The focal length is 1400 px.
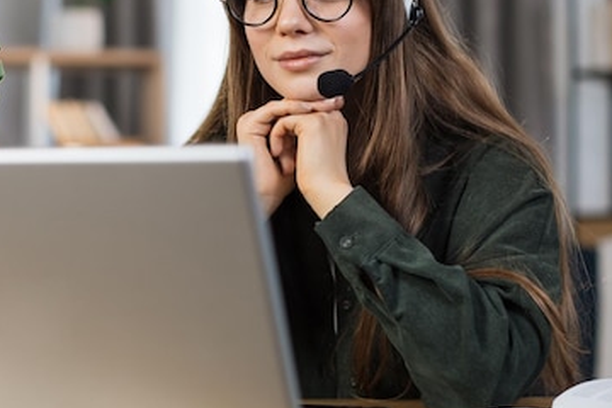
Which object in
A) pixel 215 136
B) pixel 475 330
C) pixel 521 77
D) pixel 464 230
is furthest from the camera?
pixel 521 77

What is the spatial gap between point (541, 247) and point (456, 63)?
0.36 meters

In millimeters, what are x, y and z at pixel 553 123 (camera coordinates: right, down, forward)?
(835, -273, 4730)

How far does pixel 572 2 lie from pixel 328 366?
320 centimetres

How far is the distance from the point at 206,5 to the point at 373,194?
349 cm

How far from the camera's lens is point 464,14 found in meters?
4.74

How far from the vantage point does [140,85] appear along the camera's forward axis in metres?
5.14

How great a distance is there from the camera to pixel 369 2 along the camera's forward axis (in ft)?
5.78

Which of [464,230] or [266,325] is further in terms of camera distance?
[464,230]

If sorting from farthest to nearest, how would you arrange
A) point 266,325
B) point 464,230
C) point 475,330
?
point 464,230
point 475,330
point 266,325

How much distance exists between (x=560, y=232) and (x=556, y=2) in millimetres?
3292

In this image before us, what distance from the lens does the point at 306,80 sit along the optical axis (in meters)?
1.74

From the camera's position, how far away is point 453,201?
5.60 ft

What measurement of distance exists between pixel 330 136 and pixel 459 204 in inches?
8.1

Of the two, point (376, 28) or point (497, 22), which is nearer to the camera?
point (376, 28)

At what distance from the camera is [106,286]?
3.11 feet

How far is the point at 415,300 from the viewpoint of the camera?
137cm

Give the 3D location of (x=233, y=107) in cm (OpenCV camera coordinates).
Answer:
(-10, -13, 193)

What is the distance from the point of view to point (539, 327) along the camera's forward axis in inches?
56.5

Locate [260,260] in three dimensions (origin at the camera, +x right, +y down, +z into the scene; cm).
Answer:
(-3, 4, 89)

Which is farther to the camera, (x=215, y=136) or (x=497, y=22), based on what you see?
(x=497, y=22)

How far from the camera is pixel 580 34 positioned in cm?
477

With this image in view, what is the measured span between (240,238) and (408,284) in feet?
1.66
